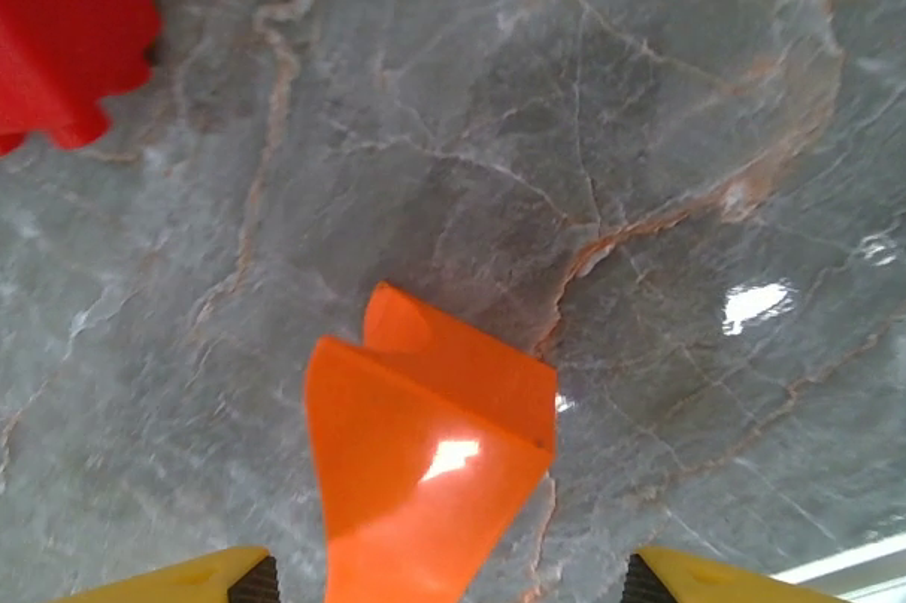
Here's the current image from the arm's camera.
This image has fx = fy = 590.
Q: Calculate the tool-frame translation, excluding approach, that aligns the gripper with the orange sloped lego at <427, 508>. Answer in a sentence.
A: Aiming the tool tip at the orange sloped lego at <427, 508> without moving forward requires 0.1 inches left and 0.5 inches up.
